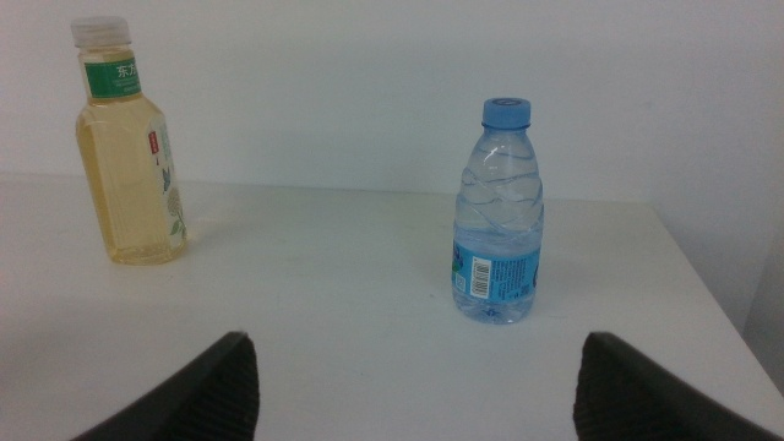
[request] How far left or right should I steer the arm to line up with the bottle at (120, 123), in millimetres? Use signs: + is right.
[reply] -225
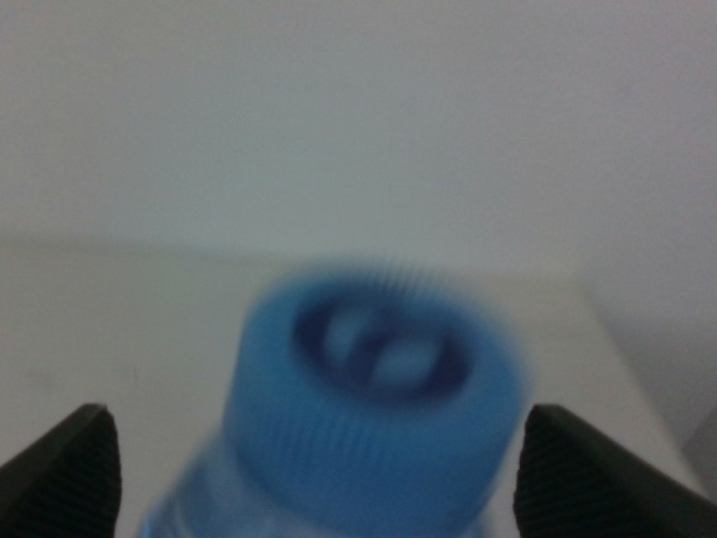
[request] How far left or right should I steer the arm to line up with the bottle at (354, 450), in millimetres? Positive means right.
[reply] +20
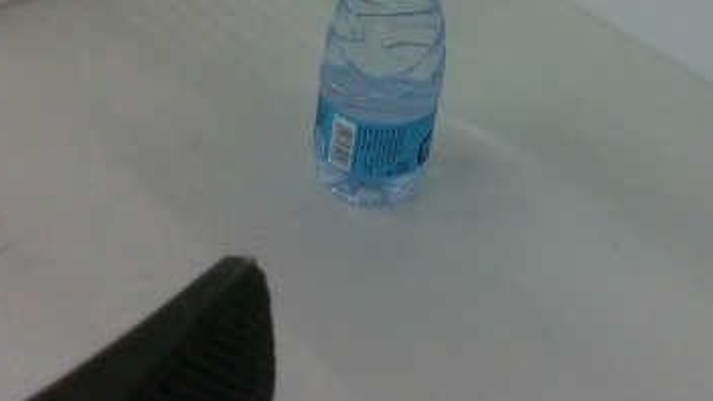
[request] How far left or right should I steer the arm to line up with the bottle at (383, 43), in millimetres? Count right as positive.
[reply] -60
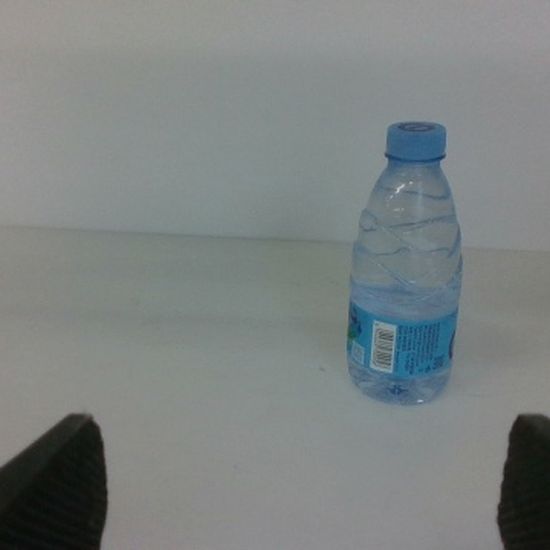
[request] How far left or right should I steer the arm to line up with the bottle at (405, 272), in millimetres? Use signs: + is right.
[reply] +68
